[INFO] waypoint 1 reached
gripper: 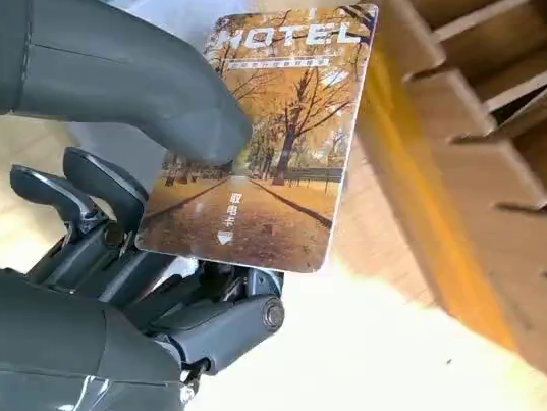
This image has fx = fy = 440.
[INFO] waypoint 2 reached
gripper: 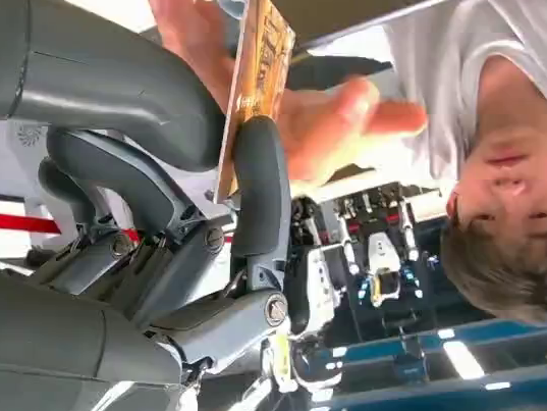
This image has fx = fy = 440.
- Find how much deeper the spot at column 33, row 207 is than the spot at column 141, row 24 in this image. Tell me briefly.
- 321.6 centimetres farther.
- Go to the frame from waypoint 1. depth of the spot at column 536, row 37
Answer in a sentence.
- Its depth is about 23.8 centimetres.
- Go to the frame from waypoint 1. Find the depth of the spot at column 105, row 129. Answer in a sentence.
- It's roughly 23.5 centimetres from the lens.
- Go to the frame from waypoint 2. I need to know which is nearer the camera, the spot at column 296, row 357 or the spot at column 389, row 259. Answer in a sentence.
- It looks like the spot at column 296, row 357 is nearer.
